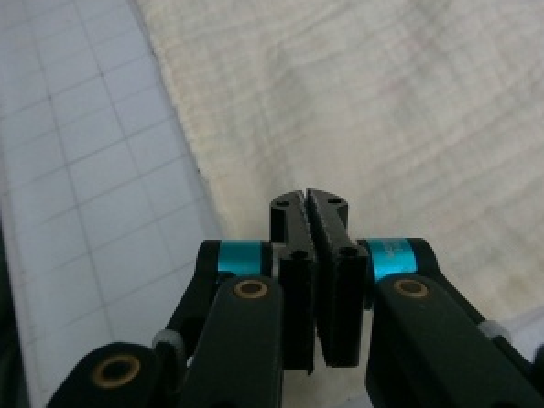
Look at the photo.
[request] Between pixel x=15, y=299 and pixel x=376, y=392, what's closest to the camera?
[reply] pixel x=376, y=392
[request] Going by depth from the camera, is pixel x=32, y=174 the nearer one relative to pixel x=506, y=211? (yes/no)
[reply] no
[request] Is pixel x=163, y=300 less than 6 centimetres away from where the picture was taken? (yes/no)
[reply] no
